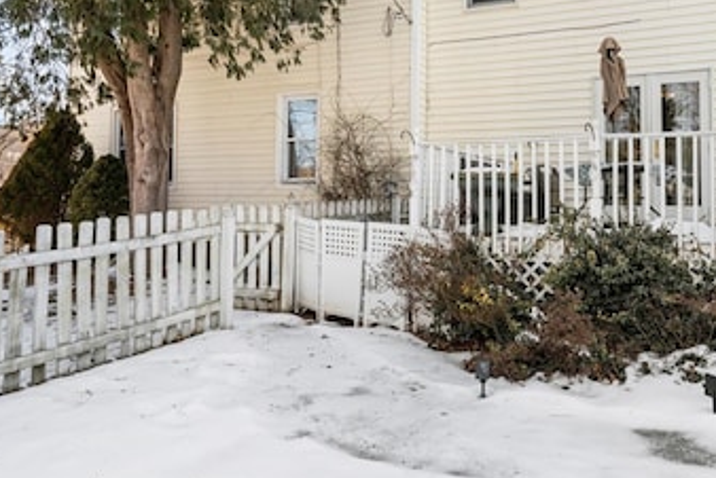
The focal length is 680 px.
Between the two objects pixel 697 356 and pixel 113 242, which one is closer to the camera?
pixel 697 356

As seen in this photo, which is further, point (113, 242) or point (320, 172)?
point (320, 172)

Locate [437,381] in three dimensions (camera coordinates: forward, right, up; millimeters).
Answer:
(5085, 618, -1086)

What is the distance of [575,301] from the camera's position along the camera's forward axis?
495cm

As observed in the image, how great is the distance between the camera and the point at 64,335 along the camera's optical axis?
17.2ft

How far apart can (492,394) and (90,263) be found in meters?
3.19

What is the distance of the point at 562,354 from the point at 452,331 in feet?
4.37

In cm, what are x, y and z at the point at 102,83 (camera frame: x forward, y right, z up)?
(1258, -432, 270)

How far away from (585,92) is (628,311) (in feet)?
18.9

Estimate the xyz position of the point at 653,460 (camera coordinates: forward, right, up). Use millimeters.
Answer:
(3461, 1603, -1204)

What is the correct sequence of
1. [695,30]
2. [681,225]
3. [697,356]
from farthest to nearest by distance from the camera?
[695,30] > [681,225] > [697,356]

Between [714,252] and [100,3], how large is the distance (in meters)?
7.69

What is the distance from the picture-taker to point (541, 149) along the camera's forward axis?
1032 centimetres

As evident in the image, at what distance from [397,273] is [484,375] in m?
1.99

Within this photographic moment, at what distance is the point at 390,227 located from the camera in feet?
23.0

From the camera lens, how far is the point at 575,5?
33.4 feet

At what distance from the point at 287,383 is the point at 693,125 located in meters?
7.35

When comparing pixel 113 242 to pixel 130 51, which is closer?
pixel 113 242

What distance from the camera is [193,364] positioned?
5.41m

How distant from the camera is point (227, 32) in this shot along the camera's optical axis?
10.4 meters

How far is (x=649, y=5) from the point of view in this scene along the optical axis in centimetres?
953

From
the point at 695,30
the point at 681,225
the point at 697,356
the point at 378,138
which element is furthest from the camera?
the point at 378,138

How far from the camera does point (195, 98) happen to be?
44.8 feet
